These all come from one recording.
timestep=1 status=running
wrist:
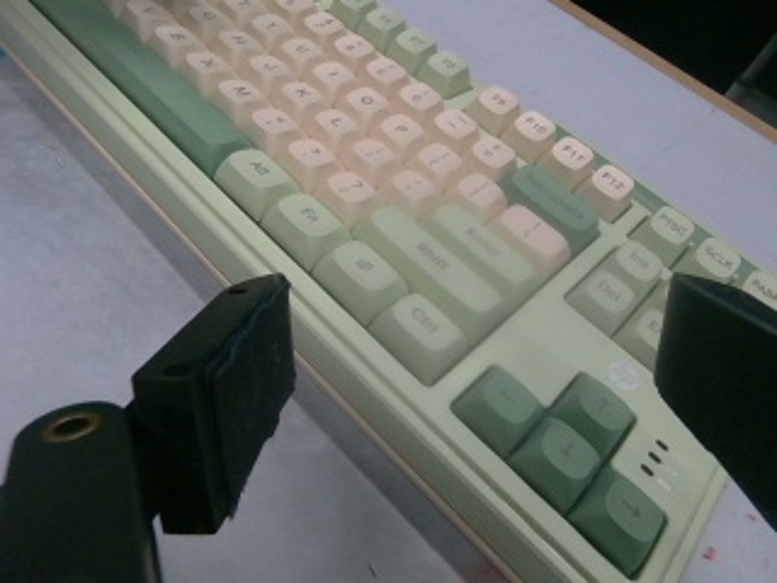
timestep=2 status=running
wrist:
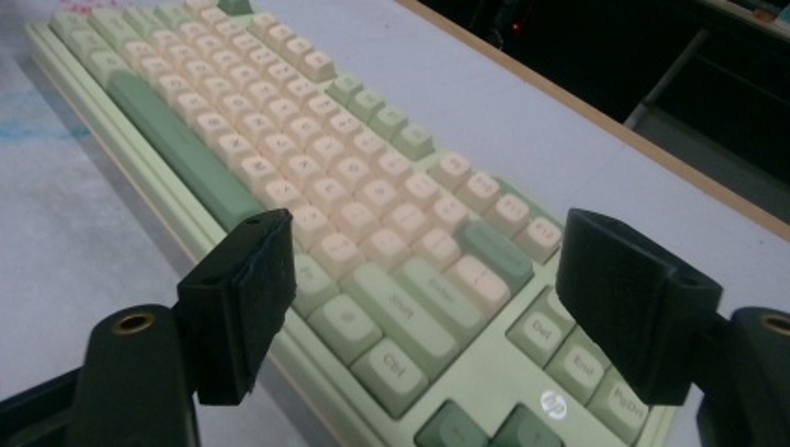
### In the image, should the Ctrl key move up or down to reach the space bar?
Up.

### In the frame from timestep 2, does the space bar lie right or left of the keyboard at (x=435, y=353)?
Left.

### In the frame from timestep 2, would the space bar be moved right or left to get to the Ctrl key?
Right.

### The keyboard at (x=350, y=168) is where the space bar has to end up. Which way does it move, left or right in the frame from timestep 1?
Right.

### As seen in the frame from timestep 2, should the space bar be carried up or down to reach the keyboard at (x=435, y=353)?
Down.

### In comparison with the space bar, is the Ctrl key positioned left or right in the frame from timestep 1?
Right.

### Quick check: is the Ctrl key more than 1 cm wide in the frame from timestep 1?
Yes.

